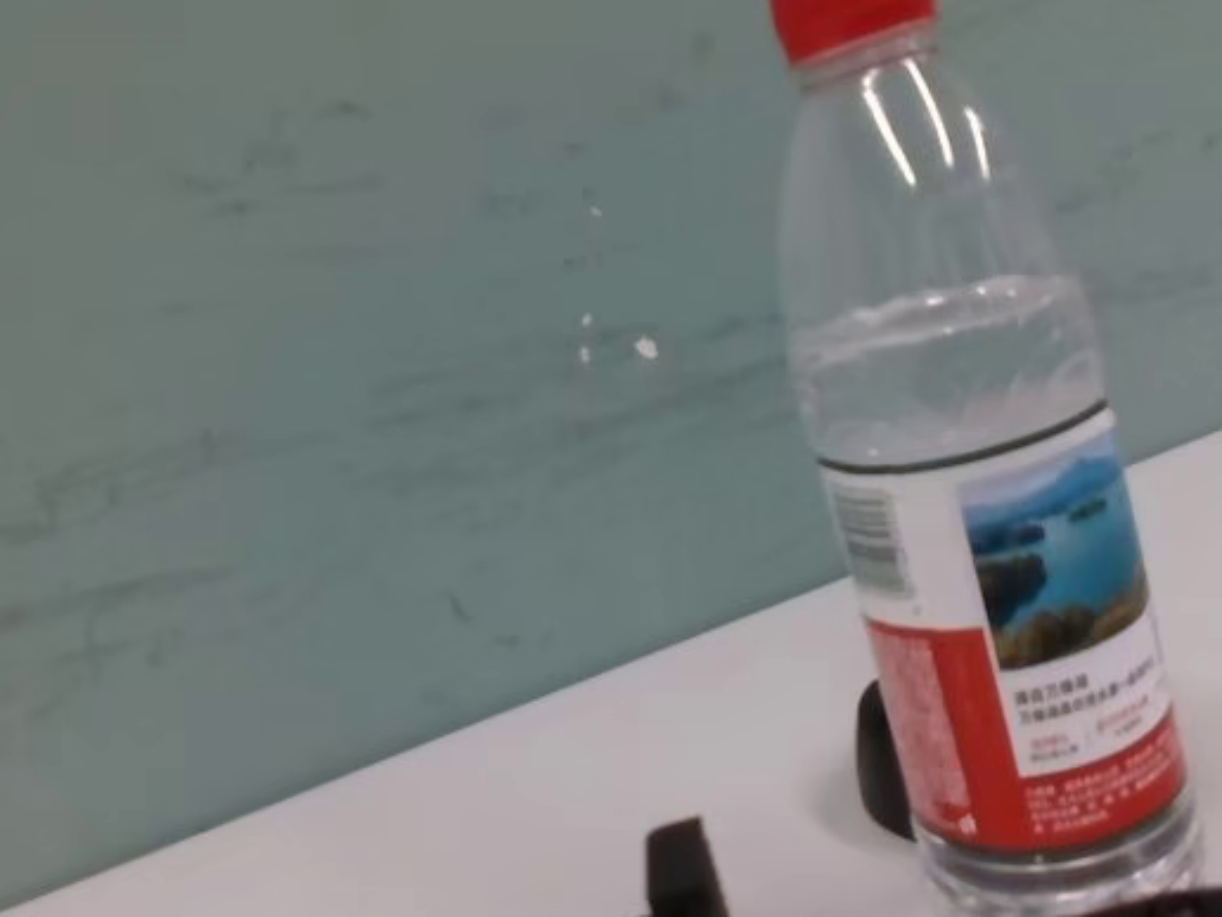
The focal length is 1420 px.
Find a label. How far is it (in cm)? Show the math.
Position in the image: (995, 562)
Edges: (971, 458), (1055, 847)
Apparent span = √((1055 − 971)² + (847 − 458)²) = 398 px
Physical span ≈ 8.7 cm
Distance = focal length × physical span / apparent span = 1420 × 8.7 / 398 = 31.0 cm
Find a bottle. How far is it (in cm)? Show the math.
Position in the image: (941, 337)
Edges: (817, 461), (1103, 394)
Apparent span = √((1103 − 817)² + (461 − 394)²) = 294 px
Physical span ≈ 5.9 cm
Distance = focal length × physical span / apparent span = 1420 × 5.9 / 294 = 28.5 cm
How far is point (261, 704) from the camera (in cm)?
54.3
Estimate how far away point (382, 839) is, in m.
0.490
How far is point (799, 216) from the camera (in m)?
0.295
